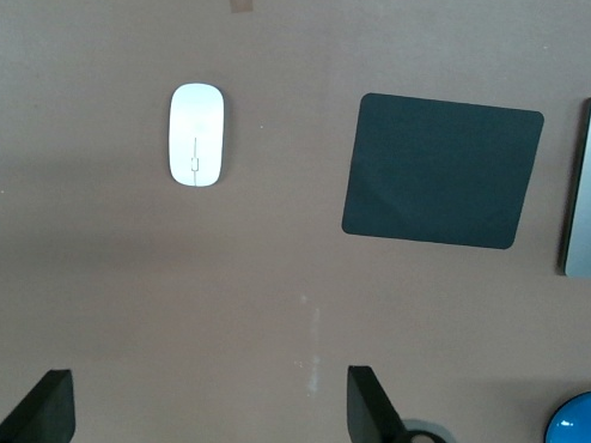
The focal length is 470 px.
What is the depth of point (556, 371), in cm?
59.0
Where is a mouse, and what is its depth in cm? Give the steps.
Location: (196, 114)
Edges: (196, 83), (196, 186)
Size in pixels = 186 − 83 = 103 px
True size ≈ 11.2 cm
Distance from the camera = focal length × true size / size in pixels = 470 × 11.2 / 103 = 51.1 cm
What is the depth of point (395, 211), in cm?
53.9
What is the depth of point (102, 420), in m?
0.611
